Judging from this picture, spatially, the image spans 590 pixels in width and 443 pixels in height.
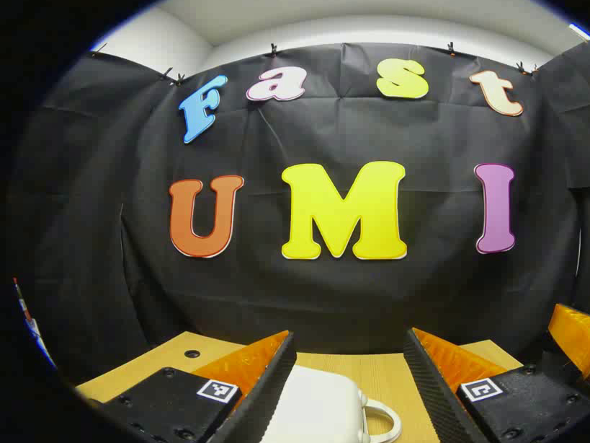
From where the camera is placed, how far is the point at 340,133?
64.1 cm

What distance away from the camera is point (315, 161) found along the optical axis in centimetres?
64.8

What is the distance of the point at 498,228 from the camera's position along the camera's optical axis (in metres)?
0.487

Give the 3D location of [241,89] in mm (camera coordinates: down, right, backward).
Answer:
(-591, -253, -769)

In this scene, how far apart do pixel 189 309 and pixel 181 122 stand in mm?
824

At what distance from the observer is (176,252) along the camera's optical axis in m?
0.740

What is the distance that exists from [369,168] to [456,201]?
0.277m

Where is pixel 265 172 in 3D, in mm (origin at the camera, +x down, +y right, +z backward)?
(-167, -95, -693)

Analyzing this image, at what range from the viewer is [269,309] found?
646mm

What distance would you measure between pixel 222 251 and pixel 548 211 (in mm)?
1111

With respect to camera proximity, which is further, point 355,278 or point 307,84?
point 307,84

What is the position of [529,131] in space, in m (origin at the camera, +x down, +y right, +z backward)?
(-0.430, 0.833, -0.458)

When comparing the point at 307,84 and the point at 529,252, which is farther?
the point at 307,84

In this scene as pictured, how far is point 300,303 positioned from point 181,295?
44.7cm

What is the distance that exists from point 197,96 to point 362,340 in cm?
123.6

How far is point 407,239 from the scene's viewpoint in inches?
22.15

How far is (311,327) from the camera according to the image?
2.018ft

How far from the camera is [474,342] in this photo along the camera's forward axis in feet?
1.571

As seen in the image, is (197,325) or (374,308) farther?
(197,325)

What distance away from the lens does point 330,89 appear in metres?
0.676

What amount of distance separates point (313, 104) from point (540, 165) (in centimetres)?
85.5
